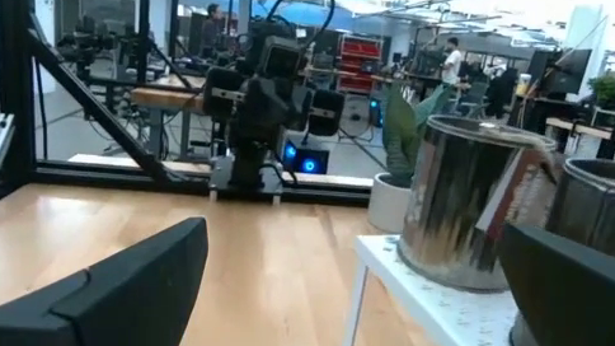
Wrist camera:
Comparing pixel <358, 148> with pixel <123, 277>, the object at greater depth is pixel <358, 148>.
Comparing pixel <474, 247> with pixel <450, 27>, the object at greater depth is pixel <450, 27>.
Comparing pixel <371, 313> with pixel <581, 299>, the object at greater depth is pixel <371, 313>.
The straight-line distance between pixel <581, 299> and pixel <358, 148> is 494 cm.
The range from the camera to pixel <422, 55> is 515 cm.
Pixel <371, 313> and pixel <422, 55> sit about 518 cm from each other.
